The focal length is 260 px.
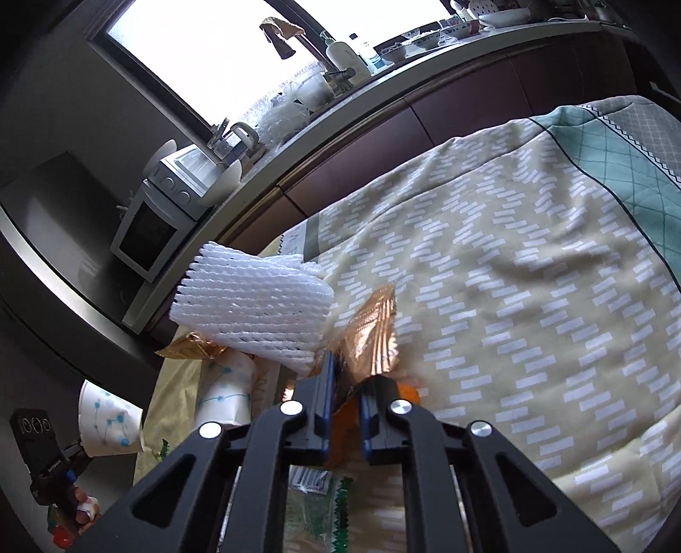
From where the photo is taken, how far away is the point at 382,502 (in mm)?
102

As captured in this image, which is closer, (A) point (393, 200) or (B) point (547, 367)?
(B) point (547, 367)

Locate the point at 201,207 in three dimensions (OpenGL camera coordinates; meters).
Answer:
(-0.461, 0.284, -0.725)

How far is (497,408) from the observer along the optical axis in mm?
99

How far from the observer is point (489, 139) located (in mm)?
192

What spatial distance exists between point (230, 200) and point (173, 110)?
86.7 cm

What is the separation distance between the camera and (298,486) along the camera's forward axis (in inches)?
4.27

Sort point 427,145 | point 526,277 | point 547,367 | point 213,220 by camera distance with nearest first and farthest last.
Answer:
point 547,367, point 526,277, point 427,145, point 213,220

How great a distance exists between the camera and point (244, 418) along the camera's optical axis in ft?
0.517

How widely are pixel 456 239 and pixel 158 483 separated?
0.683ft

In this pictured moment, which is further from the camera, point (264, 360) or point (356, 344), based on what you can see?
point (264, 360)

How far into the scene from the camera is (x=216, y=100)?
0.847m

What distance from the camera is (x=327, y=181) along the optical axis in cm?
53.5

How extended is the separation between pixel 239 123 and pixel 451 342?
41.30 inches

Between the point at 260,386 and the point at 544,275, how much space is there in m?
0.232

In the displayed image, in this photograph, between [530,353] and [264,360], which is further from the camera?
[264,360]

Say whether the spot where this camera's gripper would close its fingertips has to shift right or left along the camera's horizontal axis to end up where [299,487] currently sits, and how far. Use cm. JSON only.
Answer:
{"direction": "left", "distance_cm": 2.4}

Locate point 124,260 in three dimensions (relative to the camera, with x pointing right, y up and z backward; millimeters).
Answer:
(-862, 139, -759)

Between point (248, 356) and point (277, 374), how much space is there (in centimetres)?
2.9

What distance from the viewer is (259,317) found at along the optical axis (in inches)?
7.29

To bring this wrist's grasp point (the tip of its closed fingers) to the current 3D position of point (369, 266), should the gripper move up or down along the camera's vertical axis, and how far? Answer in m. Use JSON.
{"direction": "up", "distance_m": 0.061}

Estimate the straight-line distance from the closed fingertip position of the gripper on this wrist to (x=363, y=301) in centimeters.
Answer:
7.6

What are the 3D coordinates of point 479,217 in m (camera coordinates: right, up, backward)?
(0.101, 0.057, -0.168)

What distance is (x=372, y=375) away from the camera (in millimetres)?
102

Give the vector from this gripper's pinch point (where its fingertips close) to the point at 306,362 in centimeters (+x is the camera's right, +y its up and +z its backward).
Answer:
(-2.7, -1.2, -5.4)

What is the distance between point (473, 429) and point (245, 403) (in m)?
0.157

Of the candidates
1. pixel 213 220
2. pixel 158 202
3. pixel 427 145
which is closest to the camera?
pixel 427 145
